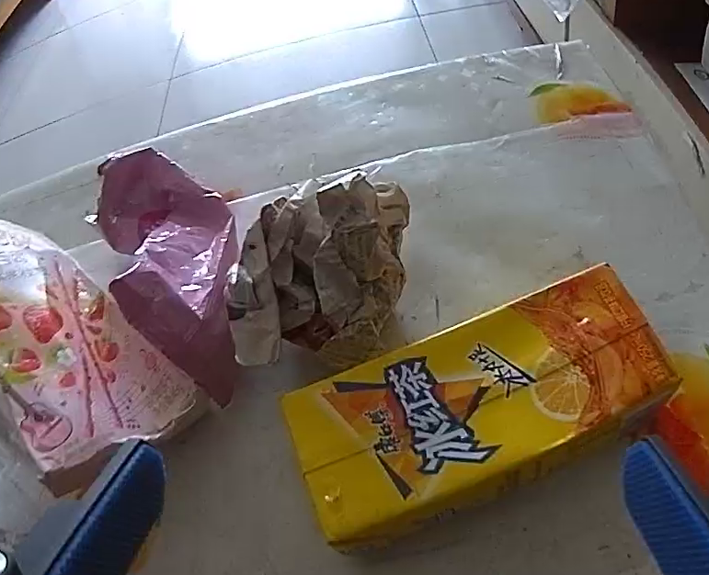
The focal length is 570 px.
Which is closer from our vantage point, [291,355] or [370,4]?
[291,355]

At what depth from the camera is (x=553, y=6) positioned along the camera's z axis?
26.85 inches

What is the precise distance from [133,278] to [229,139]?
159 millimetres

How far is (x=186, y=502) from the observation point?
0.710 ft

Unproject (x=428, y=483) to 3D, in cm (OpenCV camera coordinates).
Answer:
(2.2, 6.0, 16.6)

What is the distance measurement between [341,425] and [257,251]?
0.07 metres

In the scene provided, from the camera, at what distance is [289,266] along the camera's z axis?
0.20 m

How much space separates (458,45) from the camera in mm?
1066

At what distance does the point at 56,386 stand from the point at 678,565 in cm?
20.9

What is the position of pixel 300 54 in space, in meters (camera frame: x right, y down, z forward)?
(-0.123, -0.504, 1.154)

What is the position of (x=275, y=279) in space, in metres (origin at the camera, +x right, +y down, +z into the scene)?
(-0.029, -0.003, 0.204)

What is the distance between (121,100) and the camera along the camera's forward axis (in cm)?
122.1

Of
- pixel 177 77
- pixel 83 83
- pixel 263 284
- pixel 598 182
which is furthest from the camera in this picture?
pixel 83 83

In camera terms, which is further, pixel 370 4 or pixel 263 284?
pixel 370 4

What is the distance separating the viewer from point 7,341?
201 millimetres

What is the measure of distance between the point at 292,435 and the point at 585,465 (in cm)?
10.7

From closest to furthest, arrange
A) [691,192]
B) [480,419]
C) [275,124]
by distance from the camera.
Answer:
[480,419], [275,124], [691,192]

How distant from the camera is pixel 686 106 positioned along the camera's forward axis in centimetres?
51.8

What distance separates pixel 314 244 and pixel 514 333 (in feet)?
0.25

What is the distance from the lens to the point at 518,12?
3.322ft

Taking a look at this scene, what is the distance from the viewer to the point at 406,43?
1.10m

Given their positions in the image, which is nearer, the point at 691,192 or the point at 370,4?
the point at 691,192

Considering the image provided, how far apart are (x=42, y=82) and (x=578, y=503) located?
5.648 ft
